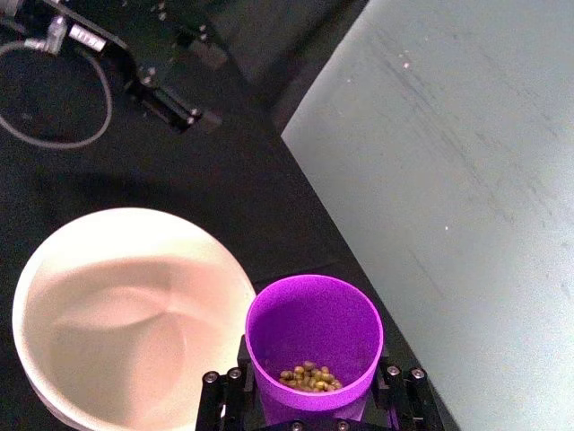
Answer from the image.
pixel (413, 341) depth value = 75.1 centimeters
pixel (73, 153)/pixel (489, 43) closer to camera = pixel (73, 153)
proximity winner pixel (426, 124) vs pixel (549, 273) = pixel (549, 273)
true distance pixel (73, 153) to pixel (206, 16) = 56.4 centimeters
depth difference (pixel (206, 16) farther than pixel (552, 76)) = 17.3 centimeters
